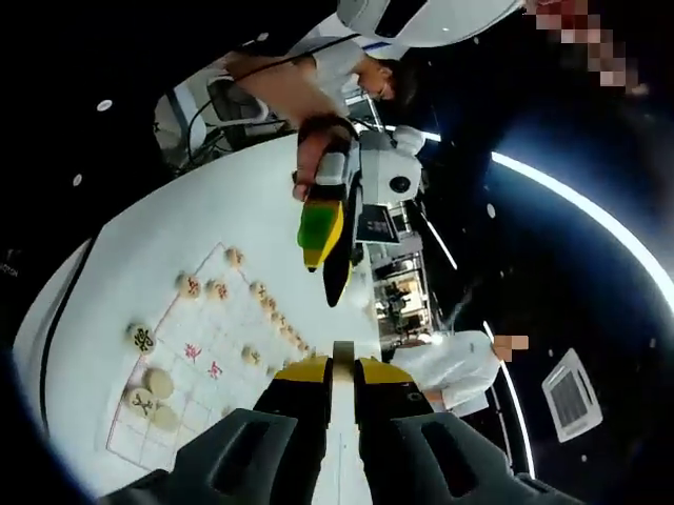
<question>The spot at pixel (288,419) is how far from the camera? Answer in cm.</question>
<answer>5.2 cm</answer>
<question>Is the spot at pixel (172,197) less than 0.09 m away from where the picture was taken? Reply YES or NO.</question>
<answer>NO</answer>
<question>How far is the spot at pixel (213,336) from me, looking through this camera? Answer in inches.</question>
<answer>9.0 in</answer>
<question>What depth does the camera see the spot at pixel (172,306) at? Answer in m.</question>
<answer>0.184 m</answer>
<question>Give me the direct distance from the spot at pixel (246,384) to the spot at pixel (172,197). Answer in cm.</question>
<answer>27.0 cm</answer>
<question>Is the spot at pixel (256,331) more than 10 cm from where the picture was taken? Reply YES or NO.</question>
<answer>YES</answer>
